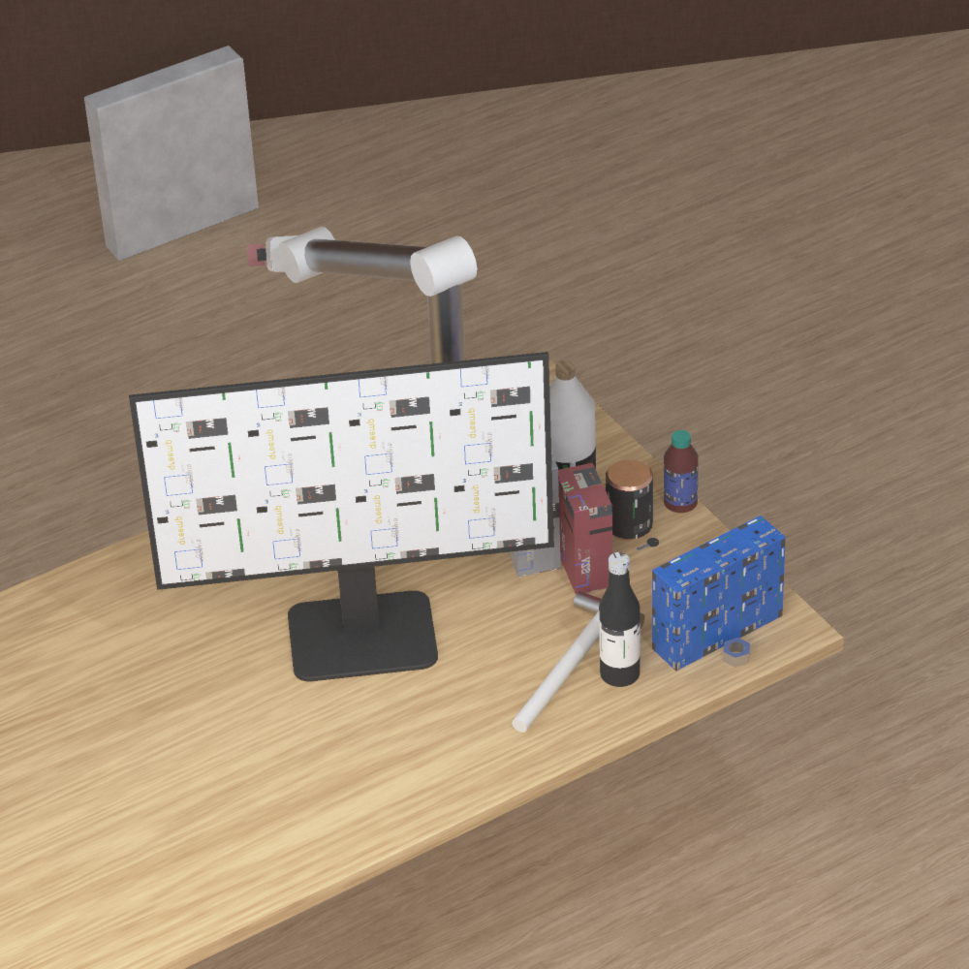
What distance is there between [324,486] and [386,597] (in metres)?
0.324

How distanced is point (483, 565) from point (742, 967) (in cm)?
86.6

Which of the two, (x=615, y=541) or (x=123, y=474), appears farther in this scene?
(x=123, y=474)

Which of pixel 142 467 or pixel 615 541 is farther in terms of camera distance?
pixel 615 541

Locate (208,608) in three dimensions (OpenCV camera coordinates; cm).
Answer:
(-42.7, 19.1, 464.8)

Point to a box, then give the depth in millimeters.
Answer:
[717, 592], 4457 millimeters

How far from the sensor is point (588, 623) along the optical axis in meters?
4.563

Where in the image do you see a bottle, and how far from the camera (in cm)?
(680, 474), 472.3 cm

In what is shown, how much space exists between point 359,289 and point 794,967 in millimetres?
2064

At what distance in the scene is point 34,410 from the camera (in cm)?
619.8

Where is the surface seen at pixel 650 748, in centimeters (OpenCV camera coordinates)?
(29.9, 47.6, 540.5)

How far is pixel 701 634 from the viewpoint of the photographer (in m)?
4.490

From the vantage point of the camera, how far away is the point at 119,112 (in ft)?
20.839

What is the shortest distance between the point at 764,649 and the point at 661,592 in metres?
0.206

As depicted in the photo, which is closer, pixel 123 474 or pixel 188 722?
pixel 188 722

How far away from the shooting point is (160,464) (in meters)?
4.310

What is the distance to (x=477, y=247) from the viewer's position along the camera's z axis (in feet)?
21.556

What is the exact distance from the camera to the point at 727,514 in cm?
587.7

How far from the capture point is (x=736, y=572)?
445.8cm
